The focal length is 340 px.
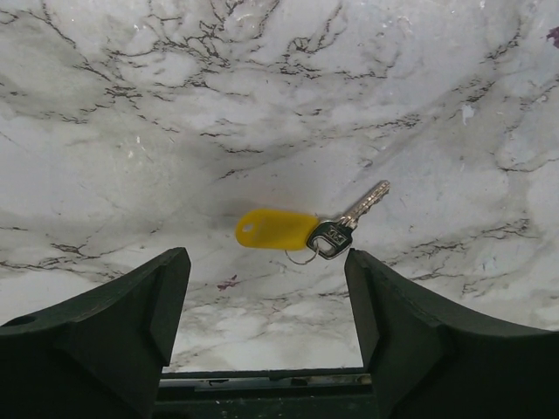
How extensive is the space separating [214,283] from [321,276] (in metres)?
0.063

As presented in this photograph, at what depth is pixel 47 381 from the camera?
0.061m

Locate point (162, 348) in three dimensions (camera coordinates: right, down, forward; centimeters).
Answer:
(-4.0, 4.6, 11.5)

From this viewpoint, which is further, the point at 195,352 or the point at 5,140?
the point at 195,352

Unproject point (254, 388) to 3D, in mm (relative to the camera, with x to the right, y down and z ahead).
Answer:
(-20, 128, 248)

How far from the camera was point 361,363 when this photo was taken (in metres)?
0.238

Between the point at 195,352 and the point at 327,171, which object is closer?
the point at 327,171

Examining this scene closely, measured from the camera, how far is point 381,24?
14.2 cm

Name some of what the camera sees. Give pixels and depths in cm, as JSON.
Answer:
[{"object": "key", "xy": [348, 225], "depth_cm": 18.4}, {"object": "yellow-orange tag", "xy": [274, 230], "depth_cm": 17.8}, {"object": "marble table", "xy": [262, 105], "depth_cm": 15.5}]

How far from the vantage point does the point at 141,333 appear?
0.326 feet

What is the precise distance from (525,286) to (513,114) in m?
0.114

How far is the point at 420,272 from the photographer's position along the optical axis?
203 millimetres

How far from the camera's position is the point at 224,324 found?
0.214 metres

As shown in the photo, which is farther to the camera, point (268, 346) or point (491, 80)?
point (268, 346)

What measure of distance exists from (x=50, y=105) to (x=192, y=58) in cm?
6.7

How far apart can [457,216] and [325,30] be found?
0.119 meters

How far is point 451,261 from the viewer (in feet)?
0.659

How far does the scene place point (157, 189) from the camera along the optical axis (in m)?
0.171
